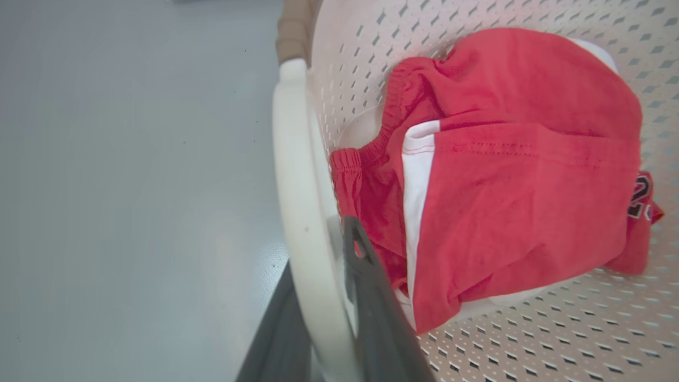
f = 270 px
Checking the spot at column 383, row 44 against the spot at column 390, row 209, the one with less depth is the spot at column 383, row 44.
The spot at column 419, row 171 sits 14.8 centimetres from the camera.
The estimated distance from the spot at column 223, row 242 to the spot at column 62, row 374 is 28.0 centimetres.
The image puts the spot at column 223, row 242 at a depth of 36.7 centimetres.
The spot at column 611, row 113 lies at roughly 15.1 centimetres from the camera.
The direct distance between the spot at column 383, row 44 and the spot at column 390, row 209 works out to 9.7 centimetres.
